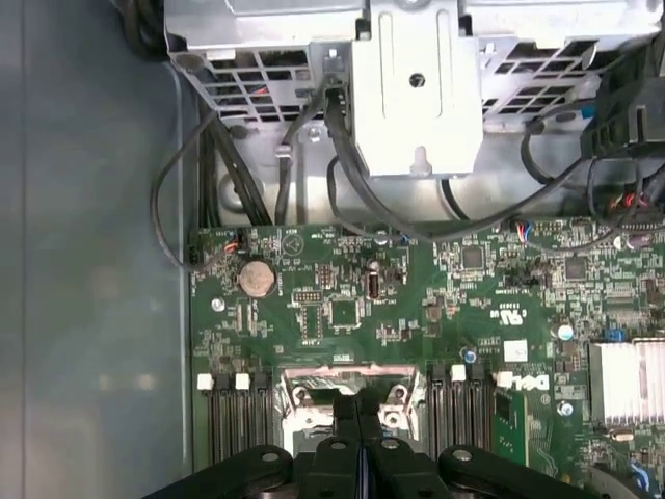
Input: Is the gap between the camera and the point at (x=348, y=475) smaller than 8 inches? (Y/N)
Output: Y
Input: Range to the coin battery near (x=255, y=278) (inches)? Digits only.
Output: 9.1
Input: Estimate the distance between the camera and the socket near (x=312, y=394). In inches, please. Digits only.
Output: 9.1
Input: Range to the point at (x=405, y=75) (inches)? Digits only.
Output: 6.1
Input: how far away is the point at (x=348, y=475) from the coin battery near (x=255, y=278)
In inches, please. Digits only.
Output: 5.9
